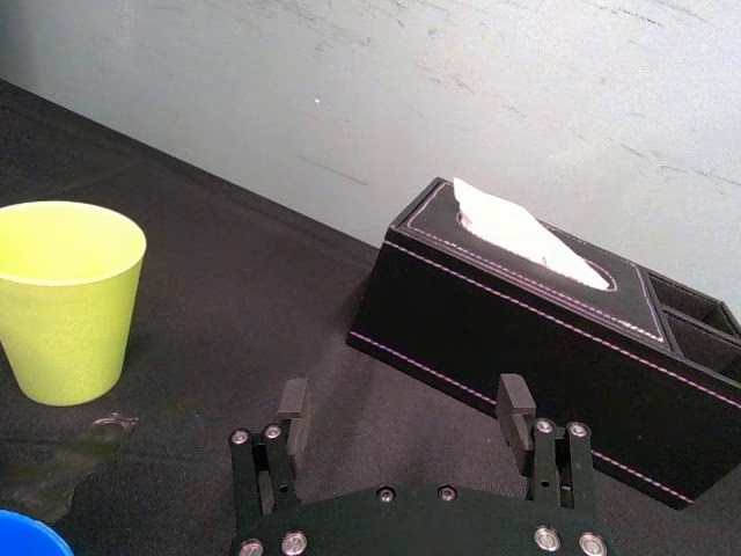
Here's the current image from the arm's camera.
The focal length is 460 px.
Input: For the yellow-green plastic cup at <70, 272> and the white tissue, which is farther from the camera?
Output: The white tissue.
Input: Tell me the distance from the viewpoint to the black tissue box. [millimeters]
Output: About 244 mm.
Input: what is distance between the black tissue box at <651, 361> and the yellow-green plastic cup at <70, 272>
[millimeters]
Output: About 304 mm.
